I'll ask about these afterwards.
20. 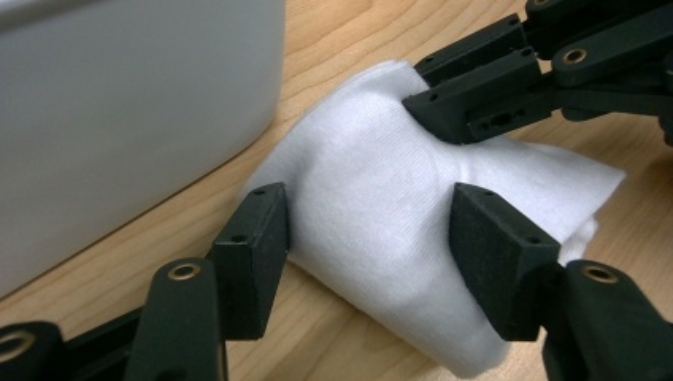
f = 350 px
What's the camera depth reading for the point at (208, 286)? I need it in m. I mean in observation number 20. 0.070m
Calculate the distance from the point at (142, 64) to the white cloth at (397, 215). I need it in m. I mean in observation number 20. 0.102m
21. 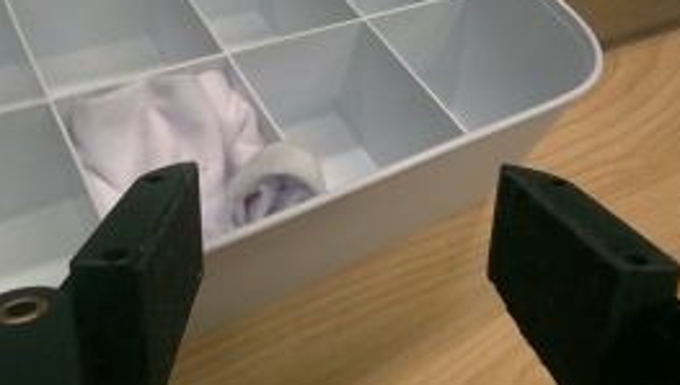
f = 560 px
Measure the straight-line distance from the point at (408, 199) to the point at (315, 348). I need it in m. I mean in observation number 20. 0.087m
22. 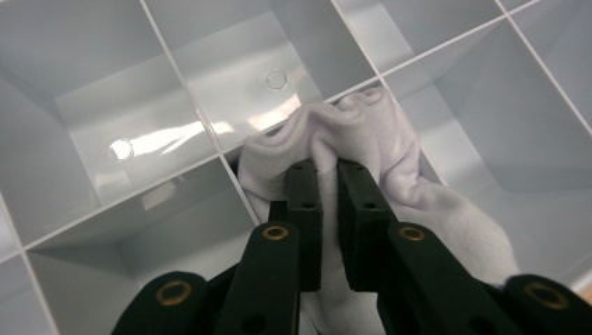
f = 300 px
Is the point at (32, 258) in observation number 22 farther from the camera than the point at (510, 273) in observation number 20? Yep
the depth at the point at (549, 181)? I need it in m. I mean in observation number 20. 0.160m
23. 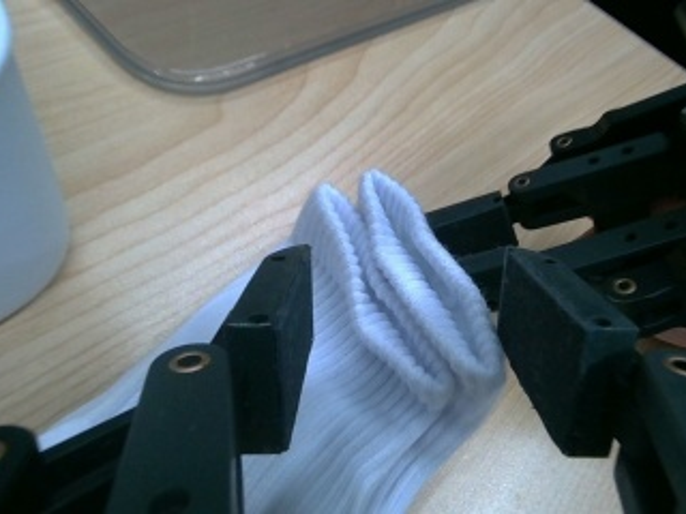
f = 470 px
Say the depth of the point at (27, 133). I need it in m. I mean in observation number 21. 0.208m
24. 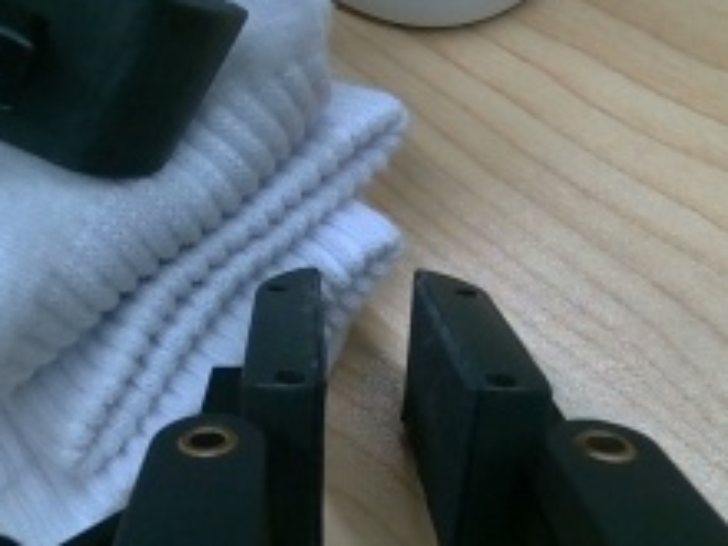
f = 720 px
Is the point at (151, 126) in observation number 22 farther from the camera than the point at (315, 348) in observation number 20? Yep
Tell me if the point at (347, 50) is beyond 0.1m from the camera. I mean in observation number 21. Yep
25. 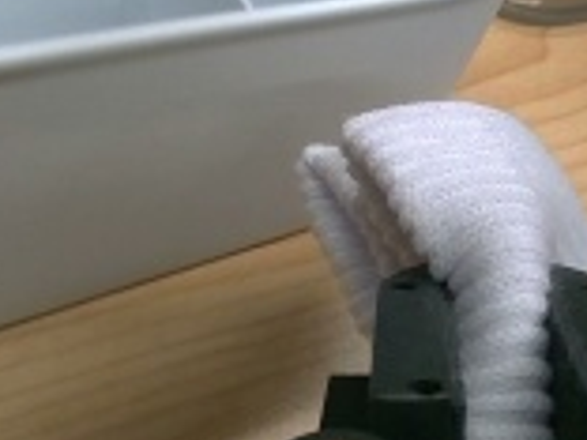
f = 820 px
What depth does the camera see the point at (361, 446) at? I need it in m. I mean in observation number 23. 0.185m
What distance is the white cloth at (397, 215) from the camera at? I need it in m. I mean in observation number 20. 0.130m
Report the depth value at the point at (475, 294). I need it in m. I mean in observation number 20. 0.099m
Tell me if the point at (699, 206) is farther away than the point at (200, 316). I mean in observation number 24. Yep
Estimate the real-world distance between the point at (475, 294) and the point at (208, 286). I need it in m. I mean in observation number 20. 0.073m
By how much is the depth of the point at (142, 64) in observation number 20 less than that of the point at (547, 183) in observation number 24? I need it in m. 0.021m
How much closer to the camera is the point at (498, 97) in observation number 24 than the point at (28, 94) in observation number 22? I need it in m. 0.053m
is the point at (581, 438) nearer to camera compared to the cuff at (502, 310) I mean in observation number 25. Yep
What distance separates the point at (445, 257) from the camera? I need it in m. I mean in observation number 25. 0.119m
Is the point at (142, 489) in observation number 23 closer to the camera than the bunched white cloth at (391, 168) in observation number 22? Yep
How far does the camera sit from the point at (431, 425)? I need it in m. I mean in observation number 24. 0.086m
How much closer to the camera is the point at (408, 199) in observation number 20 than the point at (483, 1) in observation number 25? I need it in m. 0.095m
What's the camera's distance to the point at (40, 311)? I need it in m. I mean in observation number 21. 0.067m
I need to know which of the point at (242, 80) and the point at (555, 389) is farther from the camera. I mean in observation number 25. The point at (242, 80)
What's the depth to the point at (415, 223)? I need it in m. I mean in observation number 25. 0.127m
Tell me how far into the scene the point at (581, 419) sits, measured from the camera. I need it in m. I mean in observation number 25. 0.080m
